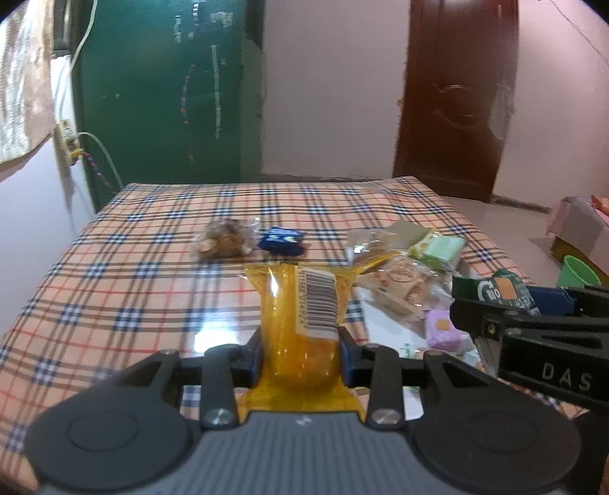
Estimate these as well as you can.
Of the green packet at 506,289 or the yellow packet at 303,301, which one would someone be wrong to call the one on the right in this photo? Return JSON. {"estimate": "the yellow packet"}
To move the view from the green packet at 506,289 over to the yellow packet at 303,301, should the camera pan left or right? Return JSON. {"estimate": "left"}
